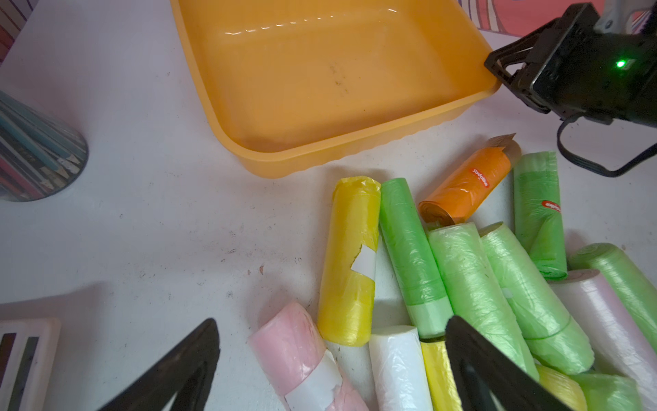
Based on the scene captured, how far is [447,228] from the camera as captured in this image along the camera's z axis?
226mm

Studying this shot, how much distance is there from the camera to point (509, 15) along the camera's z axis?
44.5 centimetres

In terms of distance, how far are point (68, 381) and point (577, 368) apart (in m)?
0.435

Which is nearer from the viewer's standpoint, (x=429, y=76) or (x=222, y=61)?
(x=222, y=61)

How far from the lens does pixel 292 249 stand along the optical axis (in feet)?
0.794

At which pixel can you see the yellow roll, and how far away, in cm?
(349,259), 20.6 cm

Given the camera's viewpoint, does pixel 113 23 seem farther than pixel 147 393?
Yes

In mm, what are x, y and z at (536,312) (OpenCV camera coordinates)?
(199, 100, 221)

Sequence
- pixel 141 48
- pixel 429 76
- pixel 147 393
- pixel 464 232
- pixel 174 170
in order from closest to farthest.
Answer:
pixel 147 393
pixel 464 232
pixel 174 170
pixel 141 48
pixel 429 76

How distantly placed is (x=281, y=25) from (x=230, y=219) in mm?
278

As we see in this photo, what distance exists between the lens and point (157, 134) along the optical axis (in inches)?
10.20

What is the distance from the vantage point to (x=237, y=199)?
25.0 centimetres

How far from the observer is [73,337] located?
19.0 centimetres

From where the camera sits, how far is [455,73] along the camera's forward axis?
341 mm

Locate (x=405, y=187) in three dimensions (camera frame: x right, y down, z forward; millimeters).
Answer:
(81, -15, 243)

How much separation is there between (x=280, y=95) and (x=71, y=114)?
22.8cm

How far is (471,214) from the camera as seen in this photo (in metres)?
0.252

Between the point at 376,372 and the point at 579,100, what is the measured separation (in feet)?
0.968
